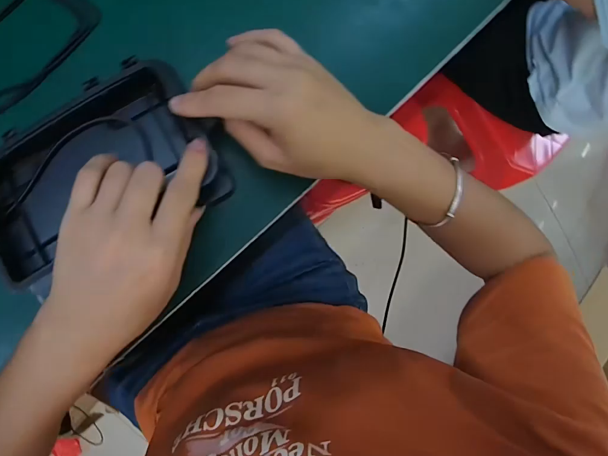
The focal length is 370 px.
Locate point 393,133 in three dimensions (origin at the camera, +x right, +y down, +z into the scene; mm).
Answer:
(65, -67, 254)

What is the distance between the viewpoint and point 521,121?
1.874 ft

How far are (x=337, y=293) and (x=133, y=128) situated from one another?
1.106ft

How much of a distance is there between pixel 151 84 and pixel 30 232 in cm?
14.7

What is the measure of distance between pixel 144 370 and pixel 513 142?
74.0cm

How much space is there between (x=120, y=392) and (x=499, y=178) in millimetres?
768

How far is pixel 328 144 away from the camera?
0.229 m

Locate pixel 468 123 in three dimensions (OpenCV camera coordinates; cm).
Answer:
(34.0, -20.4, 68.2)

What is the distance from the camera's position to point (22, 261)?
0.708 ft

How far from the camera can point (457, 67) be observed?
0.596 metres

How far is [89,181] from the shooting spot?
189 mm

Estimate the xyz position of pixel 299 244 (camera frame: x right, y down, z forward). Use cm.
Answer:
(-0.6, 2.2, 49.0)

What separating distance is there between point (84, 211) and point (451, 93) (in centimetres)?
67.2

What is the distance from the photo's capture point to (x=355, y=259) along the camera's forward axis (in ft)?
3.573

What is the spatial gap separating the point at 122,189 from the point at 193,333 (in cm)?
29.0

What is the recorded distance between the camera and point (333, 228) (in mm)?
1039

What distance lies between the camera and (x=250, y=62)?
0.691ft

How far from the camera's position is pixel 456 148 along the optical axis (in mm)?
1070
